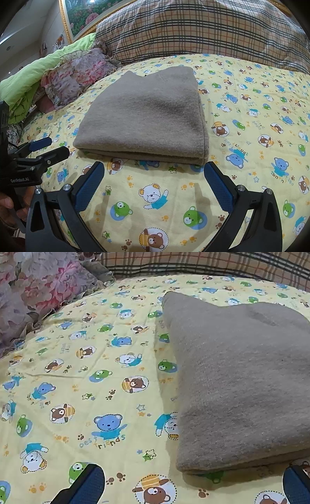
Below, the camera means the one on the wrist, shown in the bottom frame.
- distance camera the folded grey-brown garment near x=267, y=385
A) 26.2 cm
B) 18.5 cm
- B
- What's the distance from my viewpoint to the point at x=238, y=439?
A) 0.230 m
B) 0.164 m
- B
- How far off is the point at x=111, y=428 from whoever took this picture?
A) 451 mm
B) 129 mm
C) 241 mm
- C
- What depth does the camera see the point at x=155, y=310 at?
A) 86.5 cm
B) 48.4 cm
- B
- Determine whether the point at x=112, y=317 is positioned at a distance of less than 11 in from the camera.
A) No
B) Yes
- A
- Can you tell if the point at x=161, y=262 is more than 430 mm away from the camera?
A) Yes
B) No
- A
